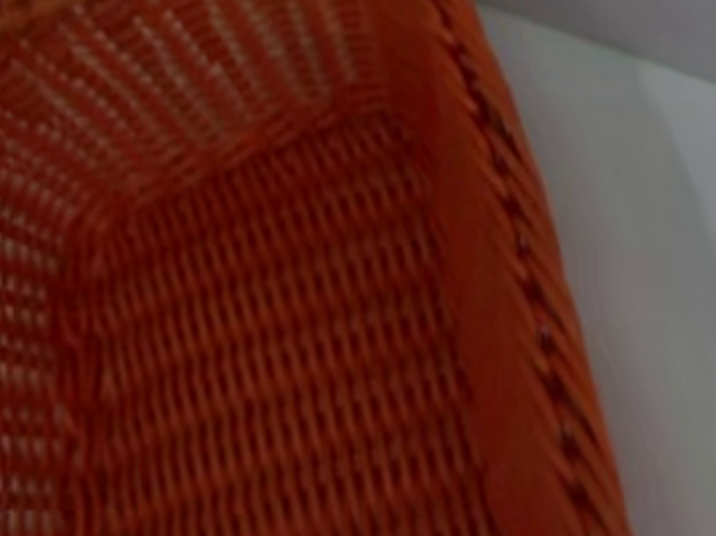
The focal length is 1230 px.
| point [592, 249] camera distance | 38.4 cm |
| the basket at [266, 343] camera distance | 42.0 cm |
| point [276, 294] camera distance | 42.6 cm |
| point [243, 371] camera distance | 41.8 cm |
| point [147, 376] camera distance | 43.2 cm |
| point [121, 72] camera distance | 42.2 cm |
